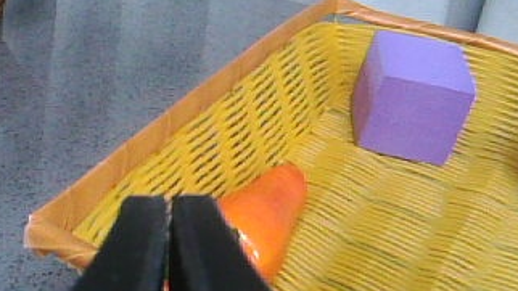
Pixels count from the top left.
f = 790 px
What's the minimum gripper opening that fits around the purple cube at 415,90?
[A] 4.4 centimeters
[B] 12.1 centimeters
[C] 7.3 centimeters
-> [C]
